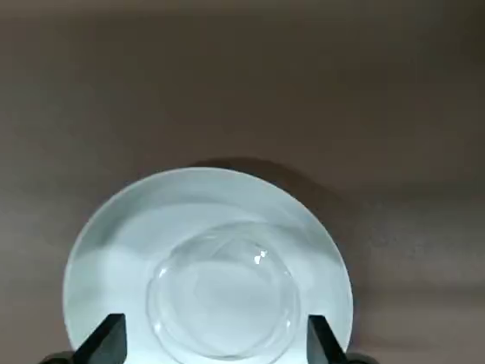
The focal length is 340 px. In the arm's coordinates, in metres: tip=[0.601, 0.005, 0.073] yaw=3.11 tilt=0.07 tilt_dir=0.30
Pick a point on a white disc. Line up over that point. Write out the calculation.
White disc: at (209, 291)
Where the gripper would land: (233, 272)
Gap right in the image ≈ -0.017 m
Gap up in the image ≈ -0.014 m
Image right, in the arm's axes = (cos(yaw), sin(yaw)) = (cos(3.11), sin(3.11)) = (-1.000, 0.032)
Image up, in the arm's axes = (-sin(yaw), cos(yaw)) = (-0.032, -1.000)
Move = gap right × image right + gap up × image up = -0.017 × (-1.000, 0.032) + (-0.014) × (-0.032, -1.000) = (0.017, 0.013) m
Target = tip + move = (0.601, 0.005) + (0.017, 0.013) = (0.618, 0.018) m
Distance to move = √(0.017² + 0.013²) = 0.021 m
Already lined up (within 0.02 m)? 0.021 ≥ 0.02, so no
